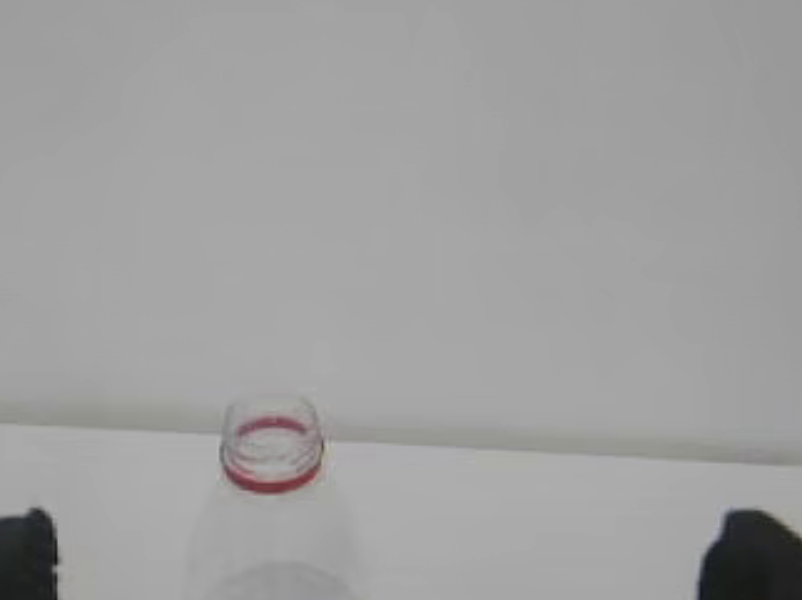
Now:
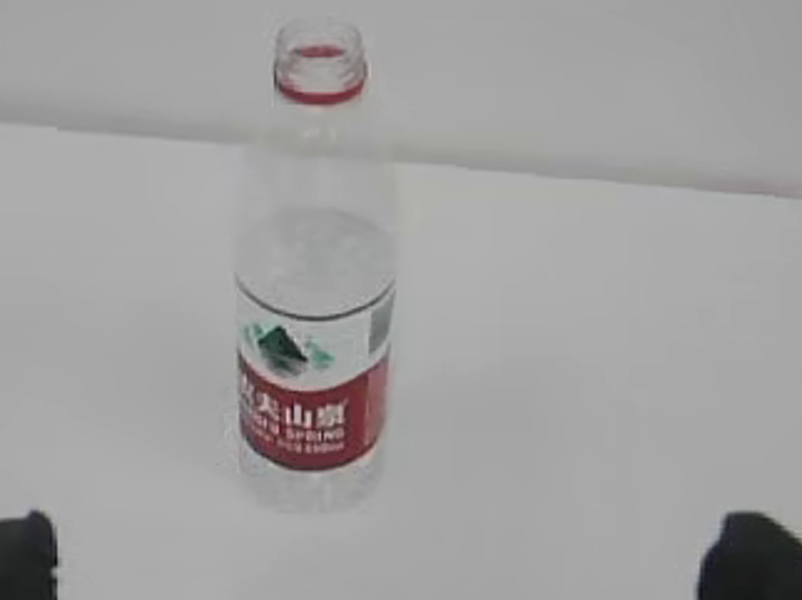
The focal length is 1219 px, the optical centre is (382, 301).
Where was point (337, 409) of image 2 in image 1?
out of view
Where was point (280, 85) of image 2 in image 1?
[229, 473]
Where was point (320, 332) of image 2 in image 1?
out of view
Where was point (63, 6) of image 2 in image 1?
[15, 306]
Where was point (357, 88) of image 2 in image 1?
[312, 471]
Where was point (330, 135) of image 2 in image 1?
[285, 522]
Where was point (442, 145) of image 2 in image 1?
[416, 425]
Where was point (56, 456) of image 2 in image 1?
out of view
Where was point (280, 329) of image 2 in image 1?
out of view
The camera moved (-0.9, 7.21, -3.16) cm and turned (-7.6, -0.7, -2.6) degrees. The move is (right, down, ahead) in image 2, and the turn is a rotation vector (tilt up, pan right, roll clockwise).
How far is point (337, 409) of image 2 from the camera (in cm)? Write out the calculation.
Match in image 1: out of view, so can't triangulate
Depth ≈ 47.6 cm
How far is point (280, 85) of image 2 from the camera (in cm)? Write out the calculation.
Match in image 1: (229, 473)
Lens distortion: small
Corrected for the turn = (229, 473) rotated by (7.6, 0.7, 2.6) degrees = (242, 303)
Shift in y = 303 - 85 = 218 px
Pixels from centre = 303 - 301 = 2 px
Depth = (focal length × move down - pixels from centre × move ahead) / shift = (1219 × 7.21 - 2 × (-3.16)) / 218 = (8788.99 - (-6.32)) / 218 = 8795.31 / 218 = 40.3 cm
